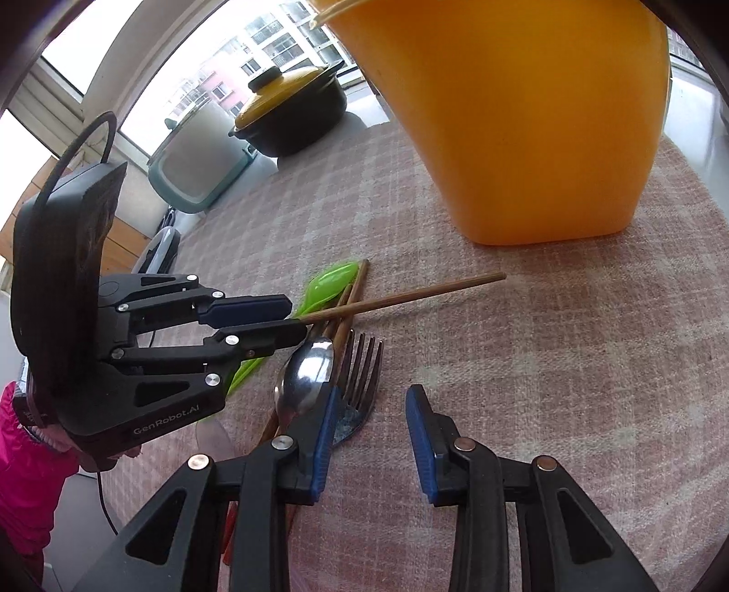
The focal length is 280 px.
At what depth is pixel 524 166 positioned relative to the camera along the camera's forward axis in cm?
8.3

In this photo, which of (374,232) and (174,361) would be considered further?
(374,232)

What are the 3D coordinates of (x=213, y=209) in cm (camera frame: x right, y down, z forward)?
(-25.4, -17.7, 39.0)

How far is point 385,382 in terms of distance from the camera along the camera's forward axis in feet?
0.454

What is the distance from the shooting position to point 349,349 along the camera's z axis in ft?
0.489

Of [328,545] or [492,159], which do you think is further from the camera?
[328,545]

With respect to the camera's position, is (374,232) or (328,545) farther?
(374,232)

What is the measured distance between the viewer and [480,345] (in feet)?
0.405

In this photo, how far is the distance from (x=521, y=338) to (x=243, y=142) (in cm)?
50.3

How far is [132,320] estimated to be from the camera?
108mm

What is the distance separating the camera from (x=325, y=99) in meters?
0.270

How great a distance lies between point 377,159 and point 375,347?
17.6 cm

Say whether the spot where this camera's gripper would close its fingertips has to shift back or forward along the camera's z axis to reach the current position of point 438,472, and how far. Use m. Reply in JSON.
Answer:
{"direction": "back", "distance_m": 0.059}

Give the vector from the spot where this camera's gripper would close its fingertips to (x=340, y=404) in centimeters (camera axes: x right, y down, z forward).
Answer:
(-1.4, 0.8, 0.6)

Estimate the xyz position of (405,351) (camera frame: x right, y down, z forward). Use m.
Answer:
(0.020, 0.018, 0.140)

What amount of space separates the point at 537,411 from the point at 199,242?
1.431ft

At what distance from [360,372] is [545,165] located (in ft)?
0.418

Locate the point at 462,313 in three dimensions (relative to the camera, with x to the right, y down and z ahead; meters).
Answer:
(0.048, -0.002, 0.134)

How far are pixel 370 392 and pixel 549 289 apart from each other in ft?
0.340

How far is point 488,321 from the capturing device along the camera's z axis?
0.126m

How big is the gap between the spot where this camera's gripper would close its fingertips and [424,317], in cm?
4.8

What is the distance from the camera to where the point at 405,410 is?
0.128 m

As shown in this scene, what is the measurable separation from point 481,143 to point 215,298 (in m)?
0.155

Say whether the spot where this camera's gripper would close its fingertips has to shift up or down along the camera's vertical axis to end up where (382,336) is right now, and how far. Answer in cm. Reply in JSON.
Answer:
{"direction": "up", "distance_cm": 2.6}

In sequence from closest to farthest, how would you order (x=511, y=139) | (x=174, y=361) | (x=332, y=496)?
(x=511, y=139), (x=174, y=361), (x=332, y=496)

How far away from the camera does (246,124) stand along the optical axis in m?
0.278

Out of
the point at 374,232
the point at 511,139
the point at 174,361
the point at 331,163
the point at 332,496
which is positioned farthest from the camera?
the point at 331,163
